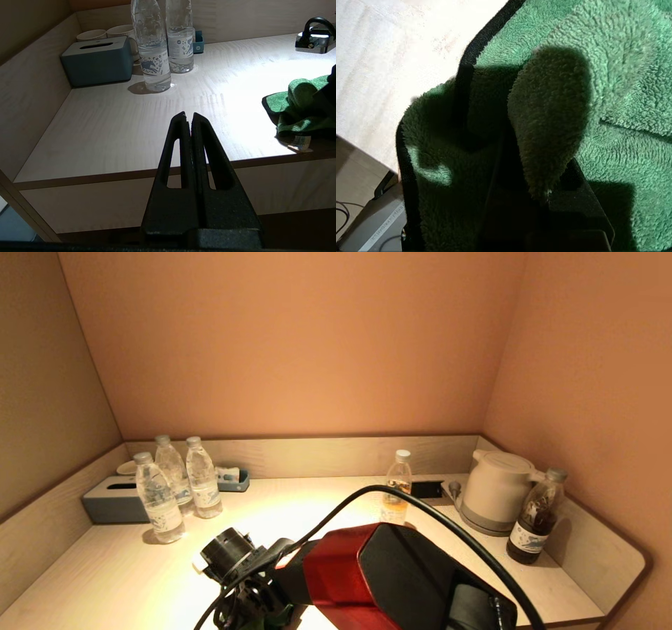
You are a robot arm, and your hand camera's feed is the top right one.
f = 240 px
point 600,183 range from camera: 127 millimetres
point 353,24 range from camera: 139 millimetres
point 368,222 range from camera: 686 millimetres
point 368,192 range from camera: 936 millimetres
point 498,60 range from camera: 120 millimetres
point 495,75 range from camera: 122 millimetres
